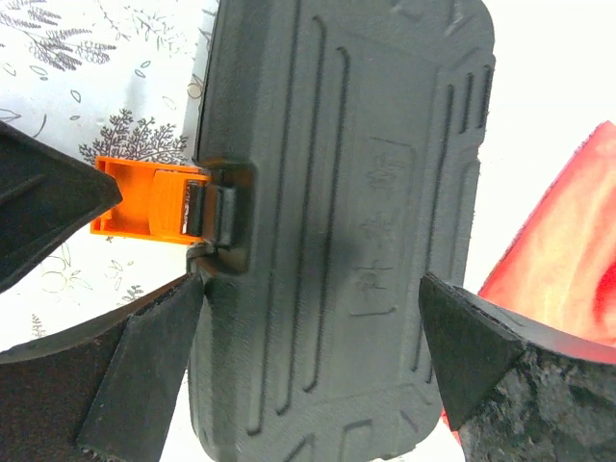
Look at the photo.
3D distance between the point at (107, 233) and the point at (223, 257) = 0.059 m.
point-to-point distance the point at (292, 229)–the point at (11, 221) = 0.097 m.
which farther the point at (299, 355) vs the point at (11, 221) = The point at (299, 355).
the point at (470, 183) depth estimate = 0.193 m.
